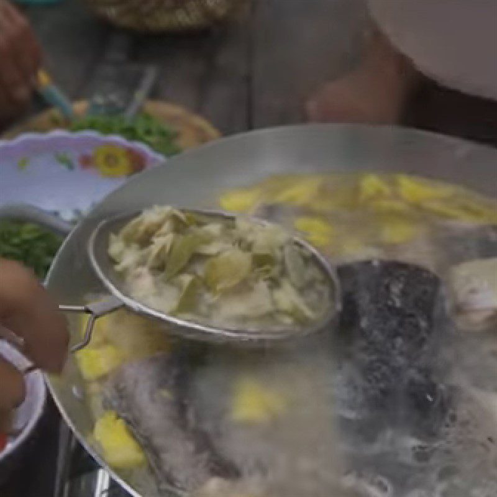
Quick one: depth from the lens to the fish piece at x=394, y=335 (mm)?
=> 982mm
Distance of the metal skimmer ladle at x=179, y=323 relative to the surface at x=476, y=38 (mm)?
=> 317mm
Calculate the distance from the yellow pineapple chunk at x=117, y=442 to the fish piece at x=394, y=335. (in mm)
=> 172mm
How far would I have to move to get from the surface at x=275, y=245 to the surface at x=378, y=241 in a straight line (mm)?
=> 78mm
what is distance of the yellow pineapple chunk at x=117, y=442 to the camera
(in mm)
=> 927mm
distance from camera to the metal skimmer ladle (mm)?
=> 976mm
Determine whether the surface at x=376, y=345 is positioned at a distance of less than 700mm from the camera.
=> No
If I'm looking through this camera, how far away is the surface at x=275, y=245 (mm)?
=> 1039mm
